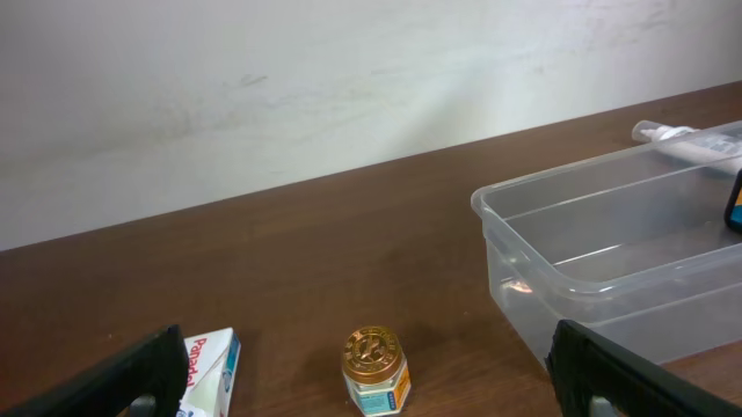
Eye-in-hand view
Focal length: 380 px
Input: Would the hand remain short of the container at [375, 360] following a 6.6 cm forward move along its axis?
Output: yes
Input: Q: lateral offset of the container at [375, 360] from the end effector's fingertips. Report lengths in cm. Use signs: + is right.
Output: 0.2
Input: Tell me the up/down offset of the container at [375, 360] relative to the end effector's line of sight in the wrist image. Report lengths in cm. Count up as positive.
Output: -11.7
